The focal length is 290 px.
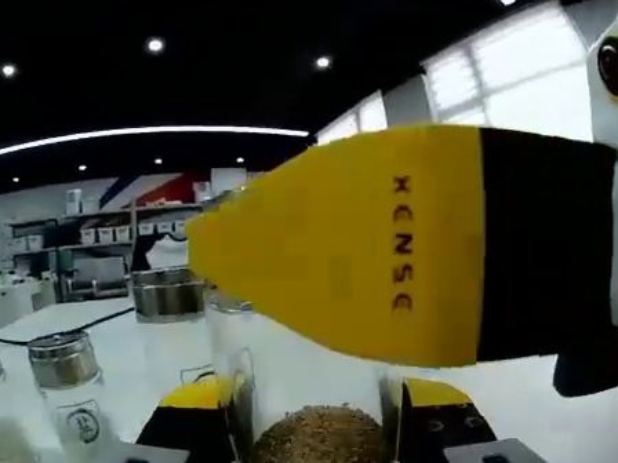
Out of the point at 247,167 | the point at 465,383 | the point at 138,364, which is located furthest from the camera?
the point at 247,167

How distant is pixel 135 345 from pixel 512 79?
2.772 meters

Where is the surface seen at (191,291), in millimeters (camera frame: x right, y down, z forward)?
(-55, 27, 125)

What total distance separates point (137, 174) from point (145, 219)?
3.113 ft

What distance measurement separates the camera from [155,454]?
52 mm

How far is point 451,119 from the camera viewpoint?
2.346 m

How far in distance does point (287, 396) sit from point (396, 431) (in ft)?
0.135

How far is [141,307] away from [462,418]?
0.143 metres

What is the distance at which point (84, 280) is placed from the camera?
365.9cm

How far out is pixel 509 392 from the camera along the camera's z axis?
6.14 inches

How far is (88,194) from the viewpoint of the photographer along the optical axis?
4.204 m

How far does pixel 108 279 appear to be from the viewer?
380.1 centimetres

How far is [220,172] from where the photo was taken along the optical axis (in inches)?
207.80

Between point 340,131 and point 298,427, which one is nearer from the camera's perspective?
point 298,427

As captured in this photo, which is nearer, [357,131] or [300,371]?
[300,371]

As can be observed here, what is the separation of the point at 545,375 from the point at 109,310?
0.910 meters

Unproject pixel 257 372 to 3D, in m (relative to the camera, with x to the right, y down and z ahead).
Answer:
(-0.013, 0.035, 0.066)

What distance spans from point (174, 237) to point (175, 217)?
13.042 ft

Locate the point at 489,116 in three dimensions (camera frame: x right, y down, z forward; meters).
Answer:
(1.520, -1.019, 1.994)

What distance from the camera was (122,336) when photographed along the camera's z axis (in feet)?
1.314

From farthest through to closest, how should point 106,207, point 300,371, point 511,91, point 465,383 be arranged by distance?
point 106,207
point 511,91
point 465,383
point 300,371

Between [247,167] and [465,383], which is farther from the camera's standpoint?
[247,167]

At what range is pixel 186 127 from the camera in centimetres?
338.5
